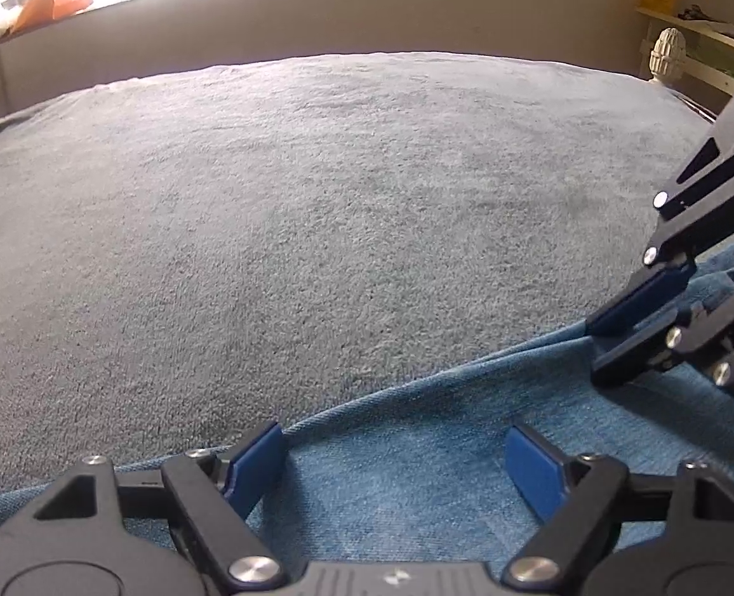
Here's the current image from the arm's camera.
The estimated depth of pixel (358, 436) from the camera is 16 cm.
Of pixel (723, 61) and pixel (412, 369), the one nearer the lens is pixel (412, 369).
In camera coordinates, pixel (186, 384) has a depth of 18 cm.
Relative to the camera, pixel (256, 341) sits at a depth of 20 cm.
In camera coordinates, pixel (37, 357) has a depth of 19 cm.
